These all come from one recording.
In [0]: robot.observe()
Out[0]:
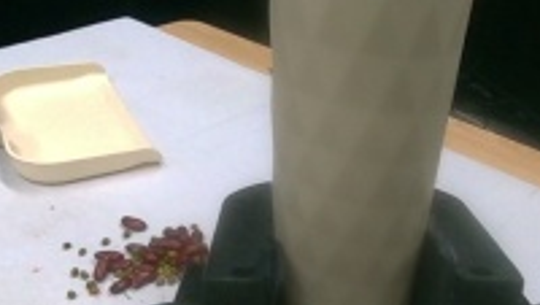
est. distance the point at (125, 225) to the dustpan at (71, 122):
0.153 m
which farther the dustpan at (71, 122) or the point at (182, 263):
The dustpan at (71, 122)
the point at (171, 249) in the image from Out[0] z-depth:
0.360 m
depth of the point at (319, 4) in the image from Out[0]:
0.066 m
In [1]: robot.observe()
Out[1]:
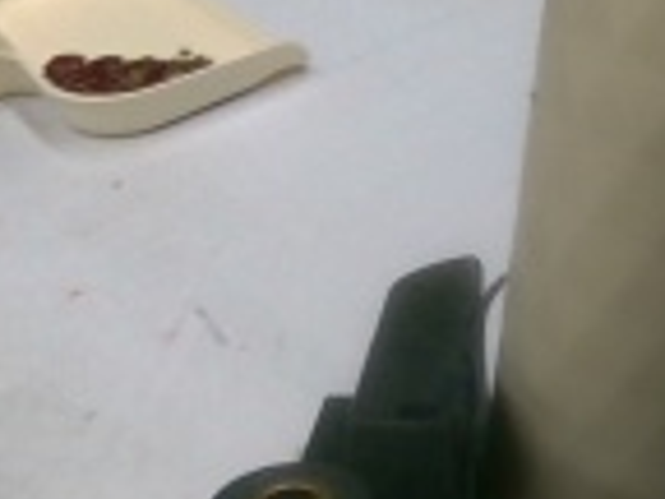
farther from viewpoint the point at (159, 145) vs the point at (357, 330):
The point at (159, 145)
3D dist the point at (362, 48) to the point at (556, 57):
0.404 m
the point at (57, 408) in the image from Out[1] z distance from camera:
0.315 m
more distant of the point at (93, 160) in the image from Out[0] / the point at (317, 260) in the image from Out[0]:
The point at (93, 160) in the image from Out[0]
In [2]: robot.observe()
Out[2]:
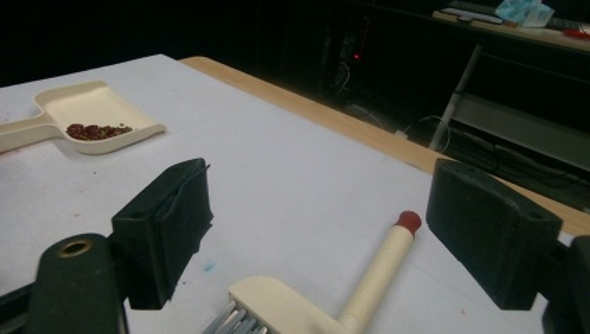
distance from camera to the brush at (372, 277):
0.235 m
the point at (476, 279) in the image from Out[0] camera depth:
0.072 m
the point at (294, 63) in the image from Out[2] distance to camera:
1.568 m
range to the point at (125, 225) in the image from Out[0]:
0.379 m
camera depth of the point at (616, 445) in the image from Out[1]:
0.082 m
